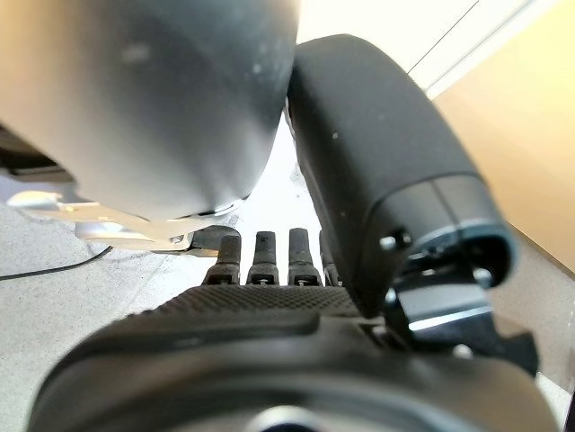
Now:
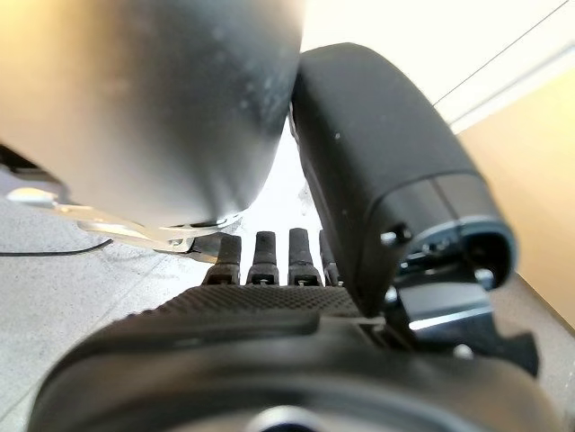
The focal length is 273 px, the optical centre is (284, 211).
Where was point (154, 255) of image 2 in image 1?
[154, 257]
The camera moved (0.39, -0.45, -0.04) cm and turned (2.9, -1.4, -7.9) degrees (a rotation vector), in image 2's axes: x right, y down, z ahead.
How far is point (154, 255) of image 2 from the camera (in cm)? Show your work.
Same point in image 1: (154, 257)
Lens distortion: small
Corrected for the turn = (154, 257) rotated by (-2.9, 1.4, 7.9) degrees = (155, 253)
Parallax in y = 253 - 255 = -2 px, too small to triangulate
Depth by eye ≈ 60.8 cm
